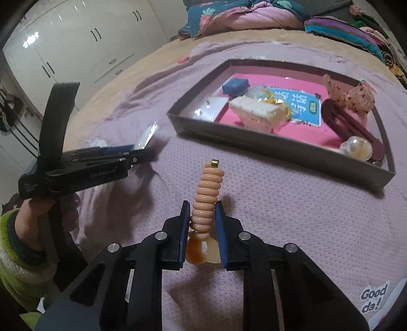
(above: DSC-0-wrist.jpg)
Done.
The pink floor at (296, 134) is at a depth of 168mm.
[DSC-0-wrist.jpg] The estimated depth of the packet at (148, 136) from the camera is 213mm.
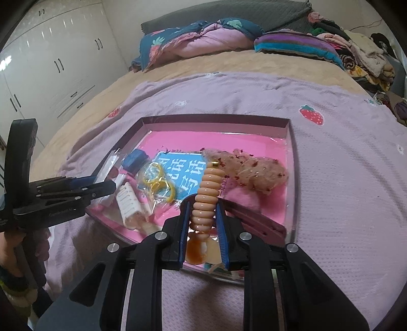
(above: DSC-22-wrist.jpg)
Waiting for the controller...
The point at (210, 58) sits 822mm from the camera.
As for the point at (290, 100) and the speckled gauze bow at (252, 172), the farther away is the point at (290, 100).
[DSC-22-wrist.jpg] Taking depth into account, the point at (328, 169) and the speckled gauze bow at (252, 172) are 143mm apart.
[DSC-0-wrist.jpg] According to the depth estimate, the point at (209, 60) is 383mm from the camera.
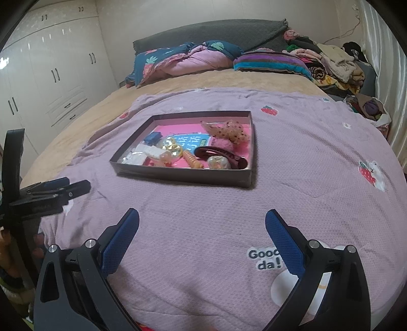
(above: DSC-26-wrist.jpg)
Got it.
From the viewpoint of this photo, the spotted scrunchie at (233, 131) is 287mm away.
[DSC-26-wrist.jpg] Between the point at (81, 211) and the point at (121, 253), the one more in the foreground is the point at (121, 253).
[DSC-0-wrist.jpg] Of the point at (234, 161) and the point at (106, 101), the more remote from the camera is the point at (106, 101).
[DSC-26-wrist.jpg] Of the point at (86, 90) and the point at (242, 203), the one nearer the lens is the point at (242, 203).
